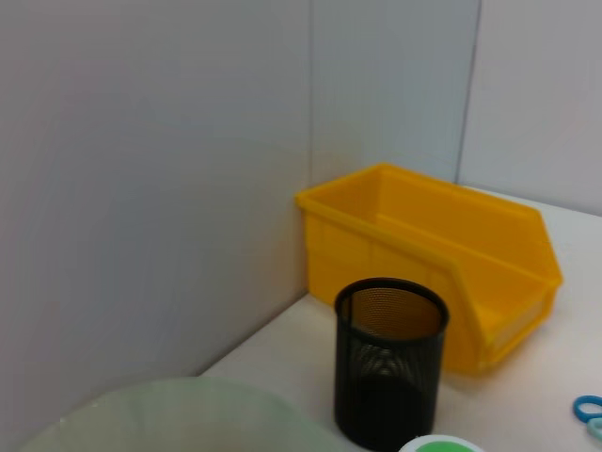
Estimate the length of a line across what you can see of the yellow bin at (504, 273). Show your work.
True size ≈ 24.2 cm
Edge pixels: (306, 232), (551, 307)
Size in the image = sqrt((551 - 306)^2 + (307 - 232)^2) = 256 px
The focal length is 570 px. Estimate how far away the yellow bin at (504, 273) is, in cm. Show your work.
Depth = focal length * true size / size in the image = 570 * 24.2 / 256 = 53.9 cm
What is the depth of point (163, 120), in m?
0.41
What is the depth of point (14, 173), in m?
0.33
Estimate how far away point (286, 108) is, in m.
0.52
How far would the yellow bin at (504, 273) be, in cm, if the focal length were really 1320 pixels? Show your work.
Depth = focal length * true size / size in the image = 1320 * 24.2 / 256 = 124.8 cm
